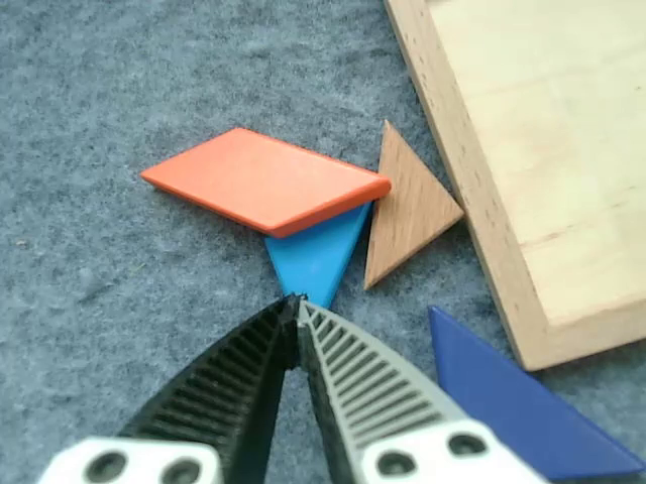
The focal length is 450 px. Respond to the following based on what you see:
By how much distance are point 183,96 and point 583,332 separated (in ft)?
0.432

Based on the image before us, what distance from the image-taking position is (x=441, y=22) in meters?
0.130

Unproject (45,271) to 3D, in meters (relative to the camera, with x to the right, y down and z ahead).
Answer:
(-0.088, 0.010, 0.146)

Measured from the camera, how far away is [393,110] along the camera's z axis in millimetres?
133

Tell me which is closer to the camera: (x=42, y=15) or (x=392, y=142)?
(x=392, y=142)

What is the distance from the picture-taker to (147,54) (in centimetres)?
14.6

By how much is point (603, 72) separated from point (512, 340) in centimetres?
7.6

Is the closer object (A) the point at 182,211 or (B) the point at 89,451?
(B) the point at 89,451

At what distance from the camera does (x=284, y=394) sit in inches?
5.23

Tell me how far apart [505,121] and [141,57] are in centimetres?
11.2

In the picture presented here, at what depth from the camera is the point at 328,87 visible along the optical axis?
0.136 m

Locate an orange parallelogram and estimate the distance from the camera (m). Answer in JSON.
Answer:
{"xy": [264, 182], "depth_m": 0.121}

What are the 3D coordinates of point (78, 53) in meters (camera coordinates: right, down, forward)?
(-0.080, -0.061, 0.150)

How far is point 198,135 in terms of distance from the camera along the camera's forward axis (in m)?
0.141

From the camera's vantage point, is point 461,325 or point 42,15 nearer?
point 461,325

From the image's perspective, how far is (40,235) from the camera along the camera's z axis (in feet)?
0.482

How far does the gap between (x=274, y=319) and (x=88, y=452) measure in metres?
0.051

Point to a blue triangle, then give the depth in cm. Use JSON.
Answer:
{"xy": [318, 255], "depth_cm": 12.3}

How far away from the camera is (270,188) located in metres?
0.120
